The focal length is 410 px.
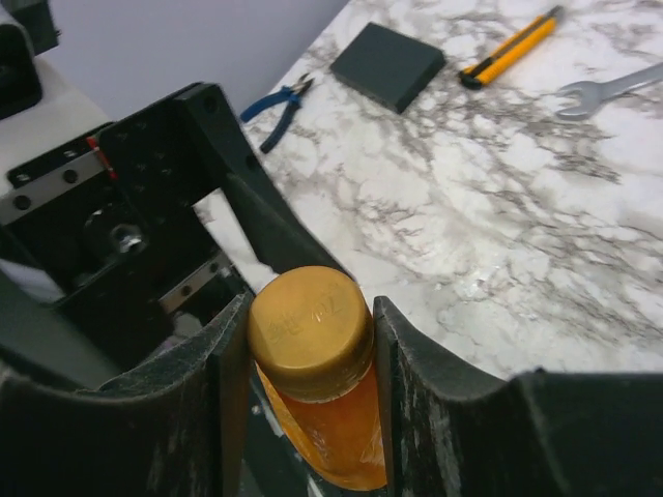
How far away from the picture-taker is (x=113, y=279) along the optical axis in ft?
0.587

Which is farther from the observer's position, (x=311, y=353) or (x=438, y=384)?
(x=311, y=353)

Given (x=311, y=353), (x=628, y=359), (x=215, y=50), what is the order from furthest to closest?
(x=215, y=50), (x=628, y=359), (x=311, y=353)

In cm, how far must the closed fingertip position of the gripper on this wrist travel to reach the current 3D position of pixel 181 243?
9.8

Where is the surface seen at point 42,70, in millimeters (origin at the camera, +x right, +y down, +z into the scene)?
(-119, -74, 164)

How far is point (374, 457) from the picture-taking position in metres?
0.160

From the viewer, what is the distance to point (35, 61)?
0.154 metres

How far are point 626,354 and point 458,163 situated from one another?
0.272 m

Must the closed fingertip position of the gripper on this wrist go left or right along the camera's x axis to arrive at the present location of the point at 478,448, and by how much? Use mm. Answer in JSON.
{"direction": "right", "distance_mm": 24}

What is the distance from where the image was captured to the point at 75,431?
47mm

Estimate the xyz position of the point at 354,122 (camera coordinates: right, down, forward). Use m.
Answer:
(0.030, -0.194, 0.610)

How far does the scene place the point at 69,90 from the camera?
0.170m

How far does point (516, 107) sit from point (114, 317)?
0.494m

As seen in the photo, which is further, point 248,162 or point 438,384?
point 248,162

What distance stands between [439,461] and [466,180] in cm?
46.7

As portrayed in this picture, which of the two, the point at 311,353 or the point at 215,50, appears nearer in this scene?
the point at 311,353

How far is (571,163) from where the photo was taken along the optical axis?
0.440m

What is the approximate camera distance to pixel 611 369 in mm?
360

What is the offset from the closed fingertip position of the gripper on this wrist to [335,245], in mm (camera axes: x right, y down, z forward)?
(6, -27, 399)

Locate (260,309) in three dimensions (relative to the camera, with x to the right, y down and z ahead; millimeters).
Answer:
(-24, 19, 131)

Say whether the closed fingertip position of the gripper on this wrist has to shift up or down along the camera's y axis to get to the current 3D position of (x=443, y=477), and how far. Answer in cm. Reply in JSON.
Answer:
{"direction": "down", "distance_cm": 1.7}

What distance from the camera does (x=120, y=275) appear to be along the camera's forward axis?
0.181 meters

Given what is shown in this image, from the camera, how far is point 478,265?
0.449 m

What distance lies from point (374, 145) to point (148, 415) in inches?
21.79

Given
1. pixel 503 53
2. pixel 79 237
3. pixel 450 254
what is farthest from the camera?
pixel 503 53

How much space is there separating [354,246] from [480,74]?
0.897 ft

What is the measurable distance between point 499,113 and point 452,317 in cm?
26.3
